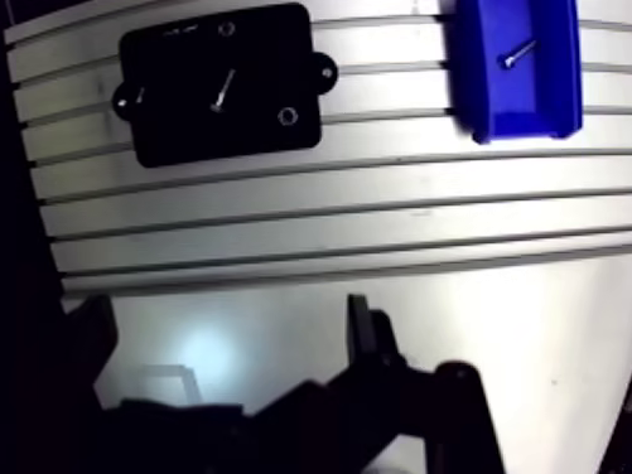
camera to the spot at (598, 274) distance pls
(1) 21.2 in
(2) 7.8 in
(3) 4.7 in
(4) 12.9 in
(1)
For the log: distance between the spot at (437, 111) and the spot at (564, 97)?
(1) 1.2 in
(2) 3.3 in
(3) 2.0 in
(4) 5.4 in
(4)
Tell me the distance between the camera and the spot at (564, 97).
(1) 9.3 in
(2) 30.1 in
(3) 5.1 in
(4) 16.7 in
(4)
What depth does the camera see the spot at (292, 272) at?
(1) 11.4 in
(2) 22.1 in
(2)
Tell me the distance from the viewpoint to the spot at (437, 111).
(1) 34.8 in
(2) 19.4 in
(2)
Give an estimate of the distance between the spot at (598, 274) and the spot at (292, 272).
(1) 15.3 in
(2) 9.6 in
(1)
